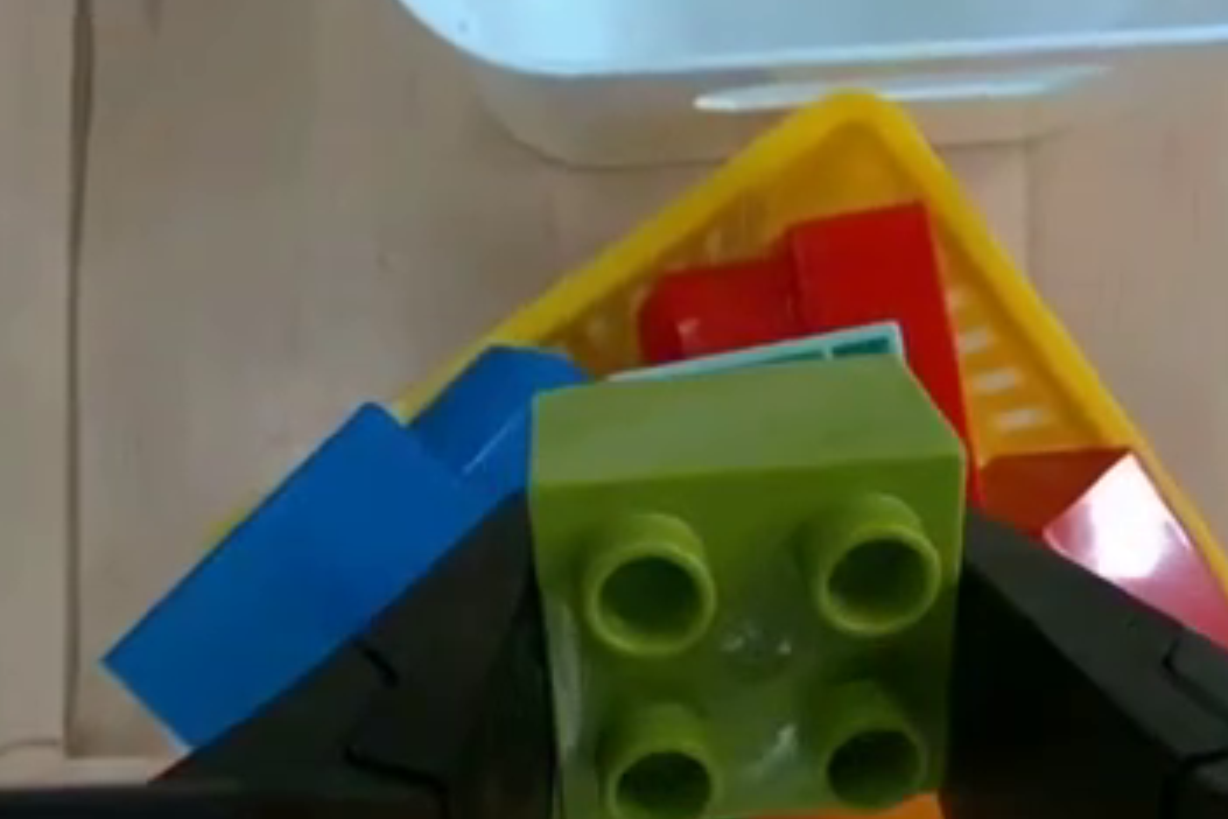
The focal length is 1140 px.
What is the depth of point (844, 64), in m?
0.134
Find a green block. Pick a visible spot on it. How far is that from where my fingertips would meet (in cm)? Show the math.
Where the fingertips would meet: at (753, 555), depth ≈ 10.9 cm
Green block: at (746, 491), depth ≈ 8.2 cm
Forward = object depth − fingertip depth = 8.2 − 10.9 = -2.7 cm
Right of the fingertips ≈ -0.3 cm
Down from the fingertips ≈ -0.9 cm
Total distance = √(forward² + right² + down²) = √((-2.7)² + (-0.3)² + (-0.9)²) = 2.9 cm
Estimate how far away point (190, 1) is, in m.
0.207
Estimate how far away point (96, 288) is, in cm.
20.3
